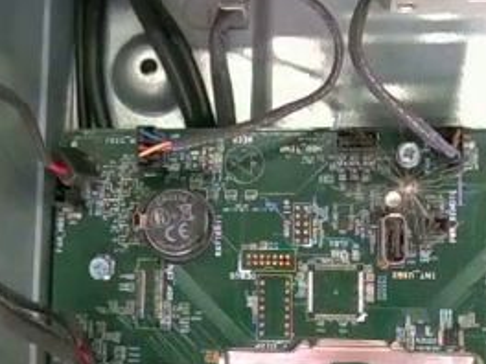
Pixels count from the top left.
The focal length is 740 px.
How far into the scene is the cpu cover @ [346, 361], counting from the camera? Use a full sentence. The photo places the cpu cover @ [346, 361] at a depth of 0.208 m.
how much behind the surface at [6, 96] is the surface at [303, 63]
Use a full sentence. The surface at [303, 63] sits deeper in the scene than the surface at [6, 96], by 0.066 m.
From this vantage point, how far off is the surface at [333, 105]? Use a full sentence. The distance between the camera and the surface at [333, 105] comes out to 0.241 m.
